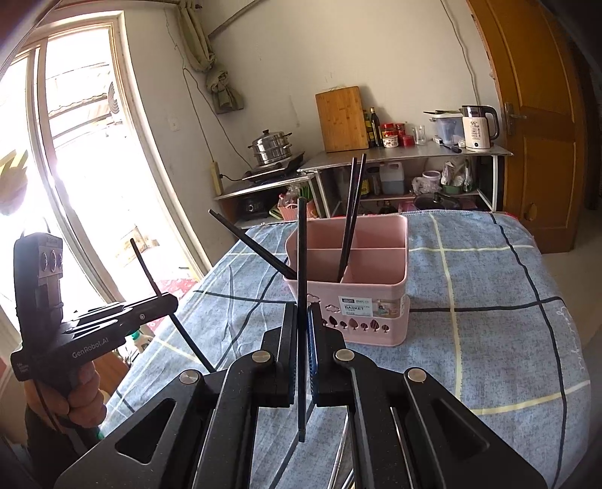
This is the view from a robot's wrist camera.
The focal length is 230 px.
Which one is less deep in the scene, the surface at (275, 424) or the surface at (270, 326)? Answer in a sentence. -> The surface at (275, 424) is closer.
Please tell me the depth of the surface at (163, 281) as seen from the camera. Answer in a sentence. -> It's about 220.1cm away.
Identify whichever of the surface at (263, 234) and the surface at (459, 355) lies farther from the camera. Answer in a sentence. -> The surface at (263, 234) is the farther one.
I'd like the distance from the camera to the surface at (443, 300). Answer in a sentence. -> I'd estimate 29.4cm.
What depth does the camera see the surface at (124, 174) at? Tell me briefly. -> Estimated at 247.7cm.
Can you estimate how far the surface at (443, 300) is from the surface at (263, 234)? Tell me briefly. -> Roughly 50.4cm in a straight line.
